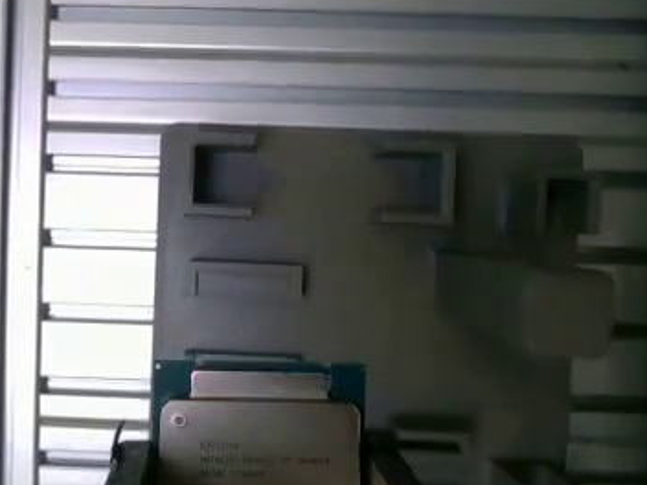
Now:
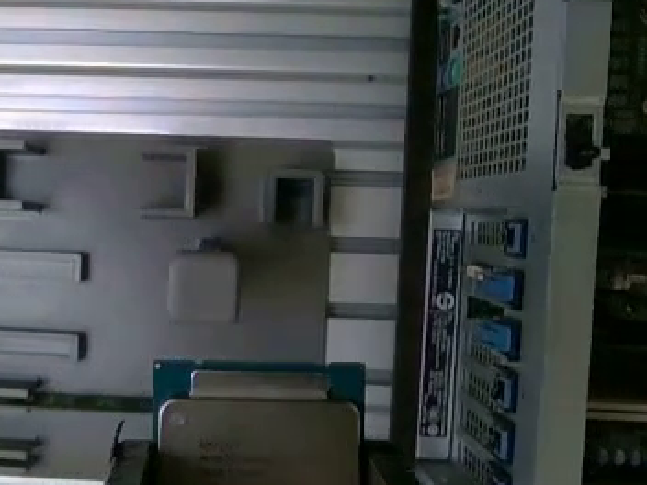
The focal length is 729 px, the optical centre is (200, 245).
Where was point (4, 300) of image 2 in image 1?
[209, 319]
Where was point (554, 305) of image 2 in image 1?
out of view
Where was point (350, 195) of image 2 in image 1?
[599, 199]
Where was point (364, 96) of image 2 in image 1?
[616, 86]
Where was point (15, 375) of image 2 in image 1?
hidden
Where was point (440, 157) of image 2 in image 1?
out of view
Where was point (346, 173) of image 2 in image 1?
[595, 174]
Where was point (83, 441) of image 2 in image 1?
hidden
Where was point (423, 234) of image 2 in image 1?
out of view
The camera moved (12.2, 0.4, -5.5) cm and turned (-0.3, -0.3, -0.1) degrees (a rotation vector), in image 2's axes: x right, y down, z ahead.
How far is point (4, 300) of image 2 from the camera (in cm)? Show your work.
In image 1: (209, 319)
Lens distortion: small
With the camera's turn undone = (209, 319) rotated by (0.3, 0.3, 0.1) degrees = (213, 315)
Parallax in x = 213 - 4 = 209 px
Pixels from centre = 213 - 200 = 13 px
Depth = (focal length · move right - pixels from centre · move ahead) / parallax = (729 · 12.2 - 13 · (-5.5)) / 209 = (8893.8 - (-71.5)) / 209 = 8965.3 / 209 = 42.9 cm
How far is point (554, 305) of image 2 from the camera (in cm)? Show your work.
In image 1: out of view, so can't triangulate
Depth ≈ 25.9 cm
